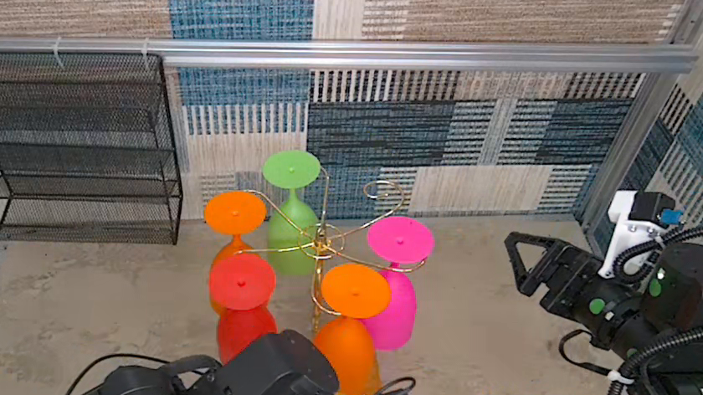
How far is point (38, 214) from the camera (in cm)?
123.6
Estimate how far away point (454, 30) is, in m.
0.977
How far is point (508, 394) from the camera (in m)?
1.000
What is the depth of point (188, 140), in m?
1.129
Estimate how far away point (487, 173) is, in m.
1.209
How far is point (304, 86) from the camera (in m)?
1.053
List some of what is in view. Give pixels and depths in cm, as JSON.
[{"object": "black wire mesh shelf", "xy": [54, 147], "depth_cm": 112.7}, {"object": "green wine glass", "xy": [291, 250], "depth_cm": 77.3}]
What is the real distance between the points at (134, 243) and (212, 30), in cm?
42.8
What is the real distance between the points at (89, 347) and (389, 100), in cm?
65.8
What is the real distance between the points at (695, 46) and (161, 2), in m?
0.804
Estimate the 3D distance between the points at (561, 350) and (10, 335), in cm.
86.2
